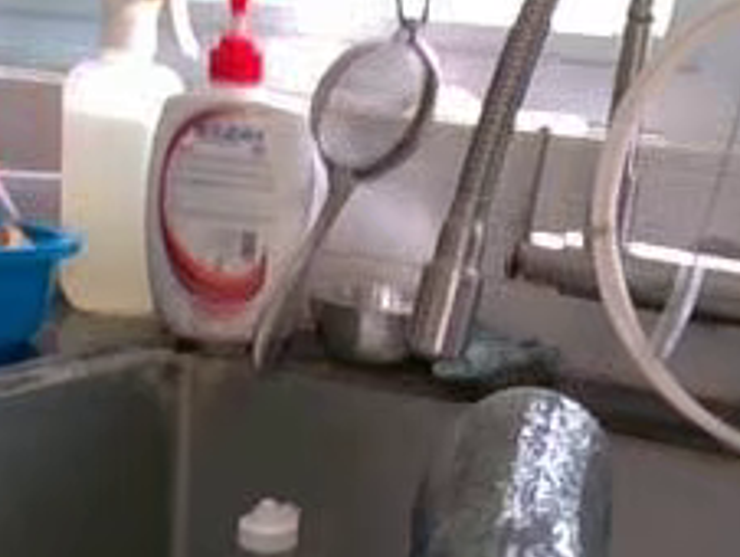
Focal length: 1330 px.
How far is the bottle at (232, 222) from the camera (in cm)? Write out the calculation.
Real span ≈ 15.8 cm
Endpoints: (222, 340), (250, 34)
Span in the image = √((250 − 222)² + (340 − 34)²) = 307 px
Distance from the camera = focal length × real span ÷ span in the image = 1330 × 15.8 ÷ 307 = 68.4 cm
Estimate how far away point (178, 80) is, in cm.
70.2
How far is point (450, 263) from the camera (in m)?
0.46
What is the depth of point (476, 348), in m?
0.65
